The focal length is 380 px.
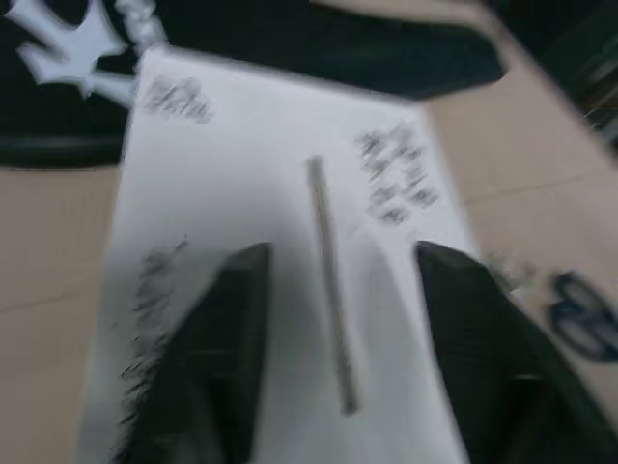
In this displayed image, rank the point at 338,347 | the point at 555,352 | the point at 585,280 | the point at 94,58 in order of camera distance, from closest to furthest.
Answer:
the point at 555,352, the point at 338,347, the point at 94,58, the point at 585,280

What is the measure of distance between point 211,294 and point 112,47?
0.292m

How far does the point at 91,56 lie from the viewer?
282 mm

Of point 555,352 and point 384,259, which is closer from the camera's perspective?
point 555,352

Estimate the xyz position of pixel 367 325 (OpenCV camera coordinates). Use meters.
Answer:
(0.017, 0.027, 0.112)

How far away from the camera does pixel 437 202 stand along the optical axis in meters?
0.167

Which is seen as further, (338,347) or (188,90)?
(188,90)

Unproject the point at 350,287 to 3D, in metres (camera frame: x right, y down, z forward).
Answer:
(0.013, 0.017, 0.120)

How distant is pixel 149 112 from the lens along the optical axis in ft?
0.448

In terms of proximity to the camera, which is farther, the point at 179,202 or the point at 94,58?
the point at 94,58

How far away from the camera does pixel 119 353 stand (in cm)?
9.7

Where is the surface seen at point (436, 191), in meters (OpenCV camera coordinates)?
(0.051, -0.016, 0.152)

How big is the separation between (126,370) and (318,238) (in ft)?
0.224

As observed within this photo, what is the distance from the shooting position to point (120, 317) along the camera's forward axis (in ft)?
0.343

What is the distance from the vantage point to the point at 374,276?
127 mm

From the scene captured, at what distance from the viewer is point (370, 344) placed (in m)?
0.107

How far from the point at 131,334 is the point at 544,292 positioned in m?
0.376

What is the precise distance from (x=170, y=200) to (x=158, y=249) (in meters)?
0.019

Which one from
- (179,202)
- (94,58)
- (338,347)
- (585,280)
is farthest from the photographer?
(585,280)

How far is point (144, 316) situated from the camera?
0.330ft

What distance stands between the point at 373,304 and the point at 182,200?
6.9 cm

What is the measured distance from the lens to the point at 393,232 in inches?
5.82

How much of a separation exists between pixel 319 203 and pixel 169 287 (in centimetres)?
6.1
